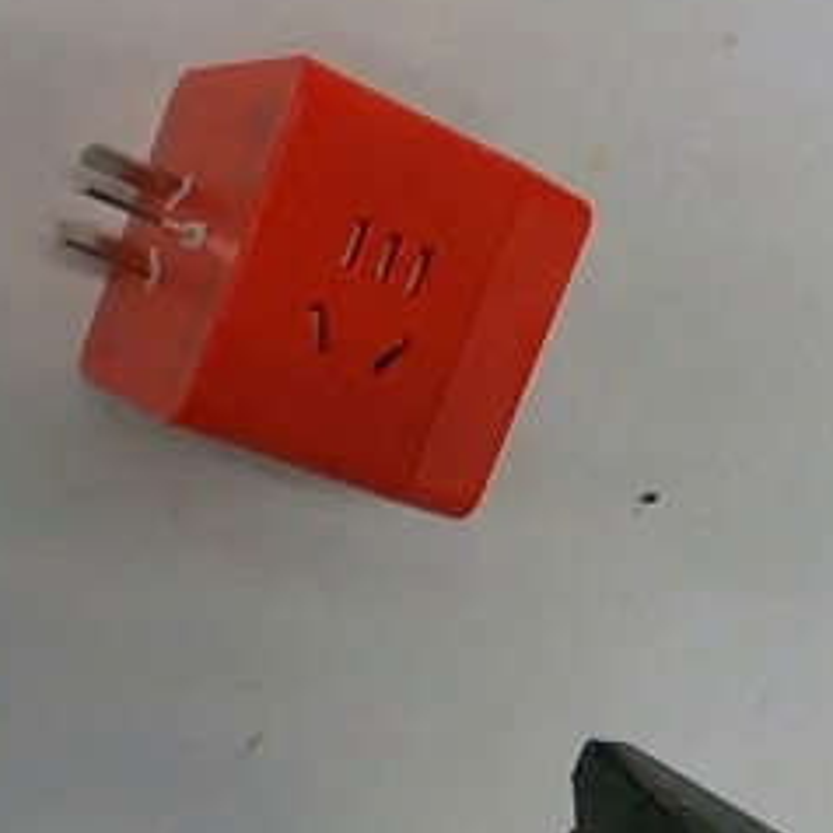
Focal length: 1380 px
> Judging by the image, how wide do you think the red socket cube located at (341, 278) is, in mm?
Looks like 57 millimeters.
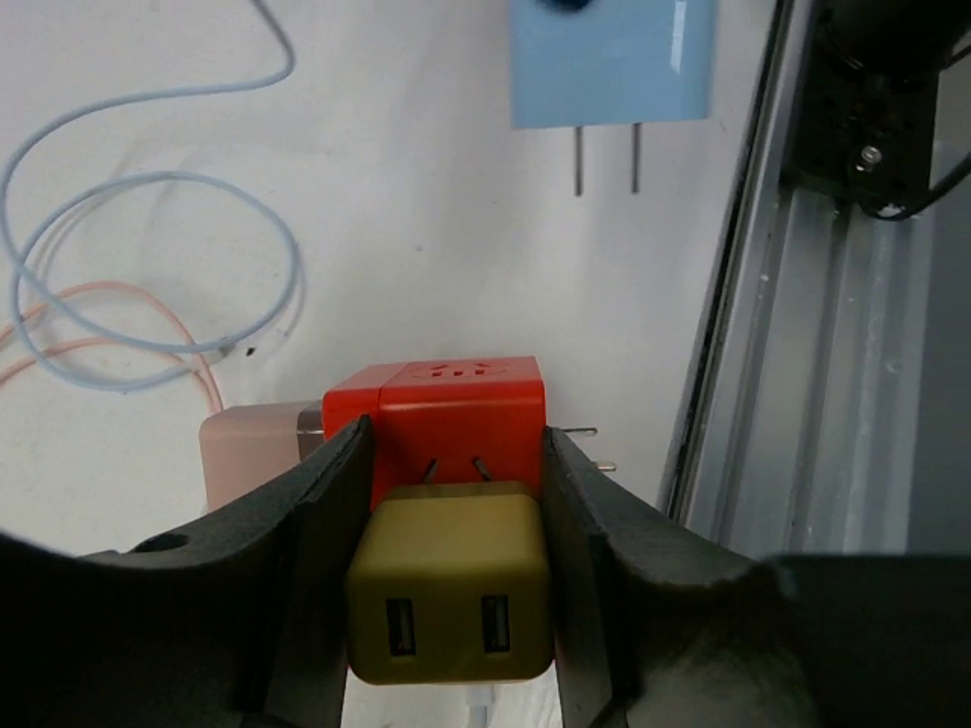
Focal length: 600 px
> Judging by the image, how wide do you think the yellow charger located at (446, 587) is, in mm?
Looks like 37 millimeters.
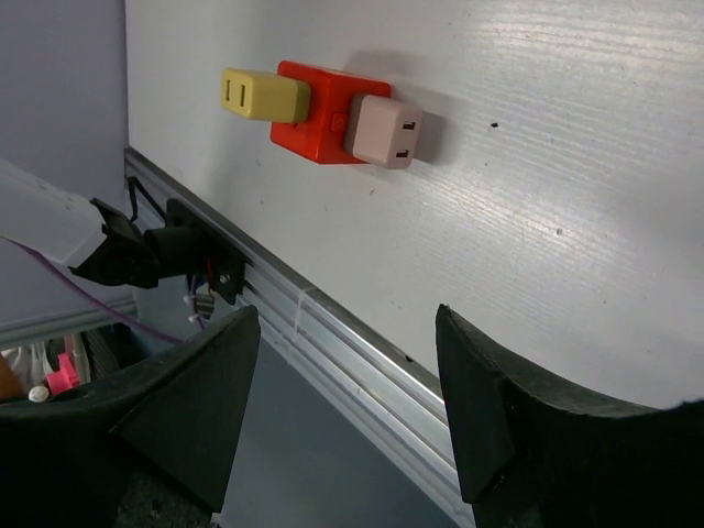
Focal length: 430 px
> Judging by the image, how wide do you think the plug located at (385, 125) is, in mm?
Looks like 46 millimeters.
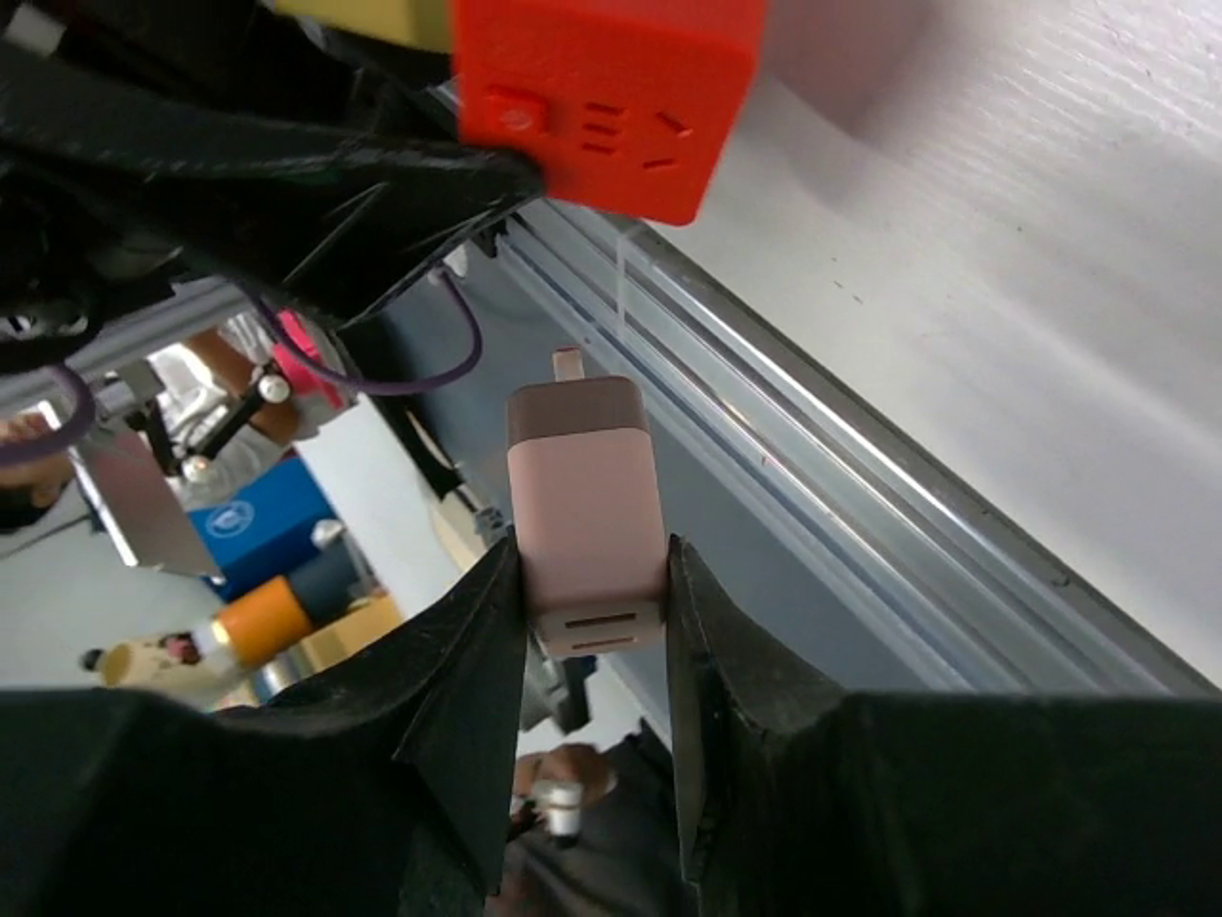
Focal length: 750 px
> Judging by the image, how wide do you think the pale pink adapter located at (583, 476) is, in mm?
Looks like 26 millimeters.
